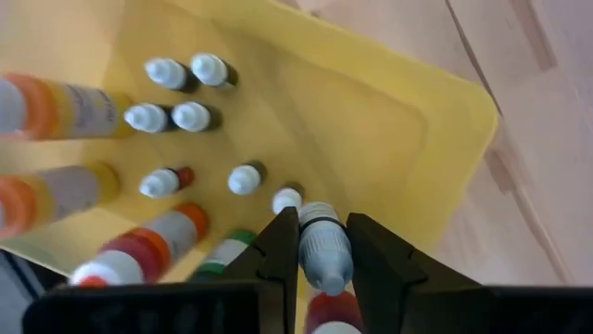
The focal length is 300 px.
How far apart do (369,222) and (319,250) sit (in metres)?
0.019

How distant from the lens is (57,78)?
226 mm

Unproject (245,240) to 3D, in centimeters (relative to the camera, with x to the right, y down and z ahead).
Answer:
(-3.8, 4.9, 20.9)

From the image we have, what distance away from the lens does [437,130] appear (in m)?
0.209

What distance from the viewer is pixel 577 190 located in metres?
0.206

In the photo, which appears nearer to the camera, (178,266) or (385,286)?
(385,286)

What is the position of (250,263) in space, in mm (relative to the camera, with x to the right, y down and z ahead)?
(-11, 20, 65)

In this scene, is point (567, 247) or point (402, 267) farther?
point (567, 247)

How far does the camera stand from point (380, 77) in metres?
0.207

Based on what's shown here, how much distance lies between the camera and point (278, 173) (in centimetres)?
22.2

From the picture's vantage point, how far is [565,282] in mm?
216

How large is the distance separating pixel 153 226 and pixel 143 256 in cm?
2.5

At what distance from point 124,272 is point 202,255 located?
0.317 feet

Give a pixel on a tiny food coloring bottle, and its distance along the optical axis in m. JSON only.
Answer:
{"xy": [323, 249], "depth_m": 0.088}

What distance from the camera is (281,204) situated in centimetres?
18.1

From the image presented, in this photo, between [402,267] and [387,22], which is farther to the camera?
[387,22]

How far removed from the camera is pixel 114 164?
0.232 meters

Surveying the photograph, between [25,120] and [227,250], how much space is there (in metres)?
0.123
